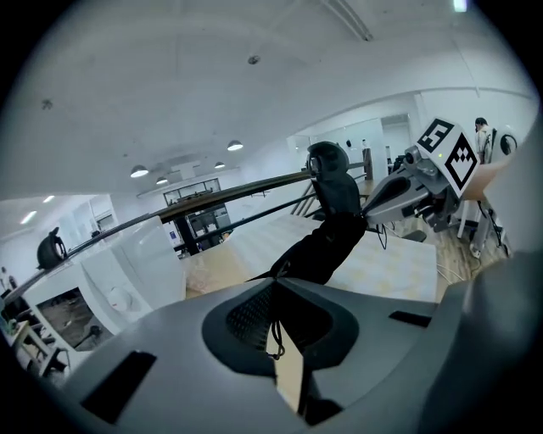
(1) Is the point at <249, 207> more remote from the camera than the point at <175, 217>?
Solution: Yes
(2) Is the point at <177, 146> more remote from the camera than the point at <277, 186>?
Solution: Yes
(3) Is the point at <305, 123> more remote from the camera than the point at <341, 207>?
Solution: Yes
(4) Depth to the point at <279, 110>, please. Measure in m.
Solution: 3.12 meters
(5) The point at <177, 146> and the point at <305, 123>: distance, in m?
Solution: 4.30 meters
